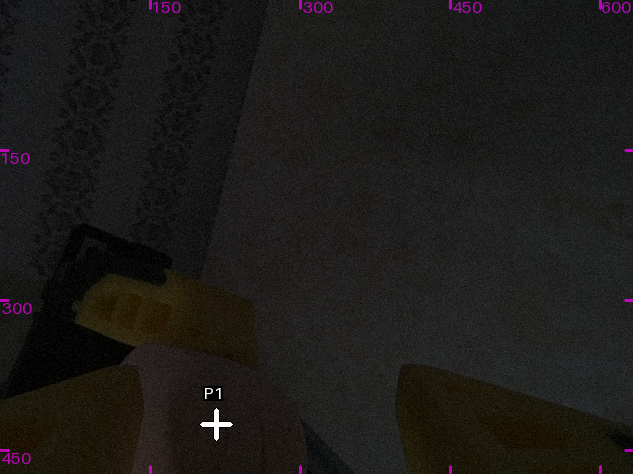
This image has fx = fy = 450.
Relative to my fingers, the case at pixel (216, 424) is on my left.
